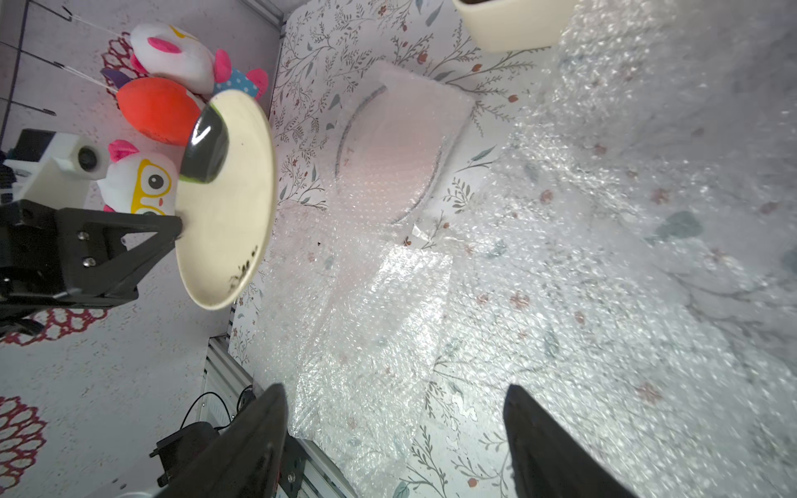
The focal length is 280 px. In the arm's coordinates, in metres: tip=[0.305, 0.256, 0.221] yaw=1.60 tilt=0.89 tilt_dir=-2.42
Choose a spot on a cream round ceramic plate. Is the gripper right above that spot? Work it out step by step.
Cream round ceramic plate: pixel (225, 204)
Spot straight below the gripper: (536, 339)
Gap right in the picture ≈ -0.186 m
Gap up in the picture ≈ 0.103 m
Picture right, in the arm's axes = (cos(yaw), sin(yaw)) = (cos(1.60), sin(1.60)) = (-0.029, 1.000)
Picture up, in the arm's axes = (-sin(yaw), cos(yaw)) = (-1.000, -0.029)
Move = gap right · picture right + gap up · picture up = -0.186 · (-0.029, 1.000) + 0.103 · (-1.000, -0.029) = (-0.098, -0.189) m
Goal = tip + move = (0.305, 0.256) + (-0.098, -0.189) = (0.207, 0.067) m
Distance to move = √((-0.098)² + (-0.189)²) = 0.213 m
Lined up (within 0.02 m)? 0.213 ≥ 0.02, so no
